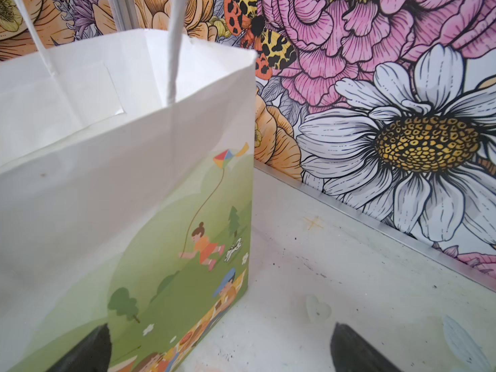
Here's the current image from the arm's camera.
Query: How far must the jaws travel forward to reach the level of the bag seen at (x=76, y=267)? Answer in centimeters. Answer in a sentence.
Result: Ignoring sideways offset, the bag seen at (x=76, y=267) is ahead of the fingertips along the tool axis by 1.5 cm.
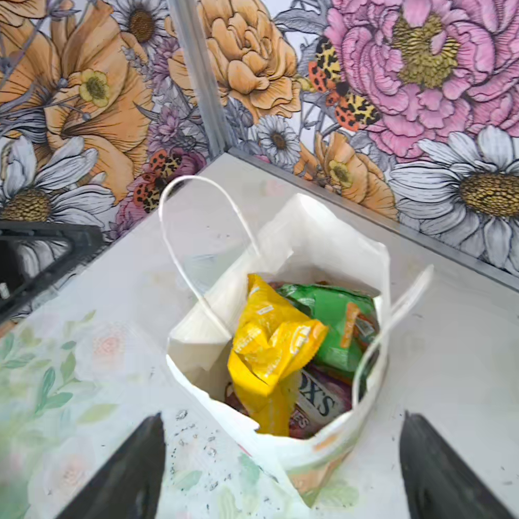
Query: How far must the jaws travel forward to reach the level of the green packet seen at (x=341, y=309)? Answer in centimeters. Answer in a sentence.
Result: Ignoring sideways offset, the green packet seen at (x=341, y=309) is ahead of the fingertips along the tool axis by 21.3 cm.
